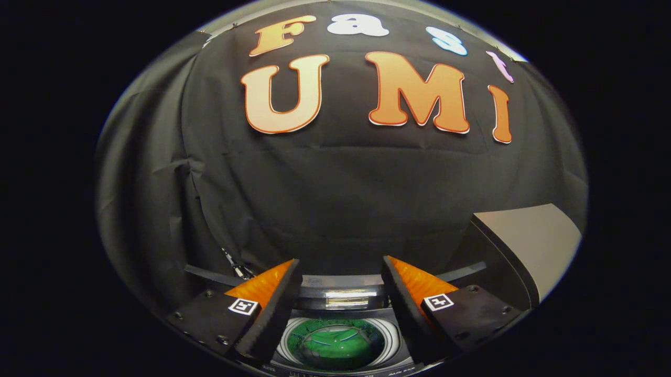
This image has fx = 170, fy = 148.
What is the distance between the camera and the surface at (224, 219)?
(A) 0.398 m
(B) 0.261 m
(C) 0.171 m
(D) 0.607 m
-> D
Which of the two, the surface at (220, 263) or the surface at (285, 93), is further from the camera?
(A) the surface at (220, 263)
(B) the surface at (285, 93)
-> A
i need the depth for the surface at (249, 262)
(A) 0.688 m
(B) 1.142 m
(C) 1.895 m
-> A
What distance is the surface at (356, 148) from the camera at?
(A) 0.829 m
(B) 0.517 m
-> B
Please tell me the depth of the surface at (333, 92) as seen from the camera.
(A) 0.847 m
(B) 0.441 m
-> B
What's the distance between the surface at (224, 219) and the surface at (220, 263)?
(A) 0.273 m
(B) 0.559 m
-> A
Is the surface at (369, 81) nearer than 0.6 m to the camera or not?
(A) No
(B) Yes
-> B
